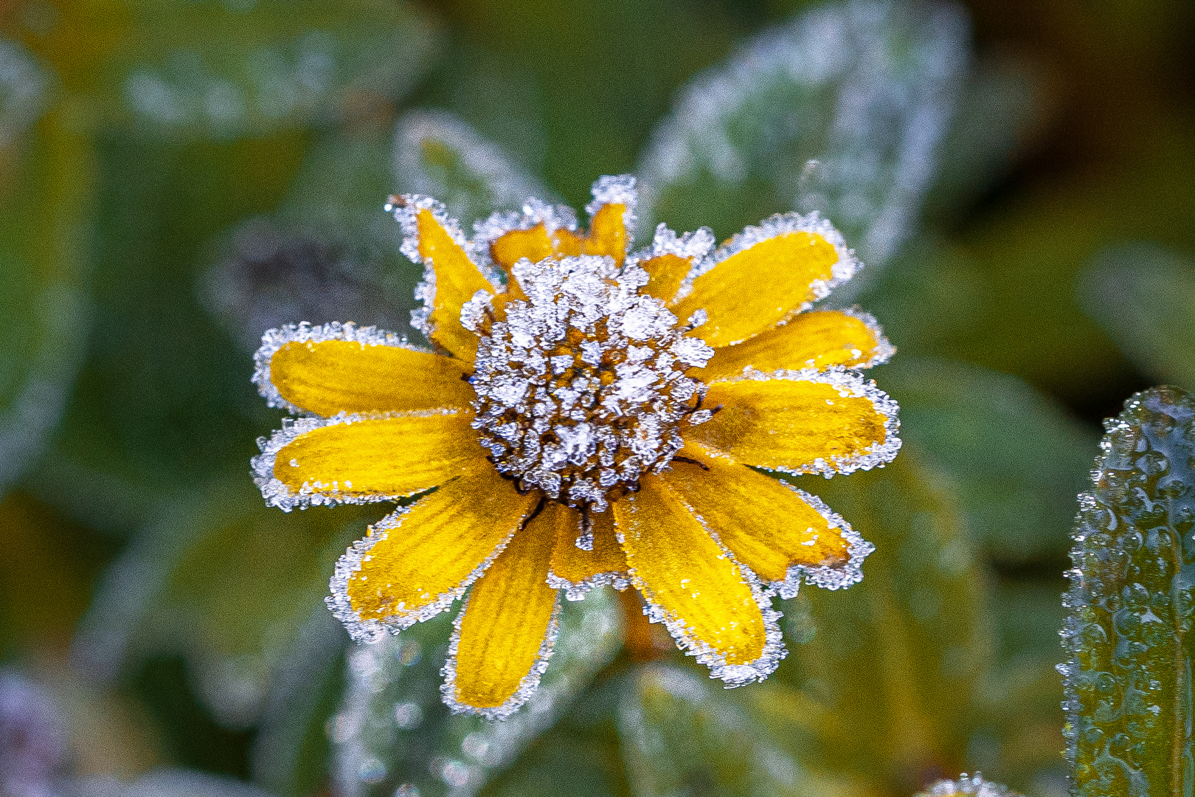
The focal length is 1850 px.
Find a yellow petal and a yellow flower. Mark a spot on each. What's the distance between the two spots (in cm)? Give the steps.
Yellow petal: pixel (364, 457), depth ≈ 10.2 cm
Yellow flower: pixel (588, 434), depth ≈ 10.1 cm
Difference in the image plane ≈ 1.2 cm
Depth difference = 10.2 - 10.1 = 0.1 cm
Total distance = √(difference in the image plane² + depth difference²) = √(1.2² + 0.1²) = 1.2 cm
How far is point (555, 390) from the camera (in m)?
0.10
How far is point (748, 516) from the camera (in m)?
0.10
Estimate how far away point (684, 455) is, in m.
0.10
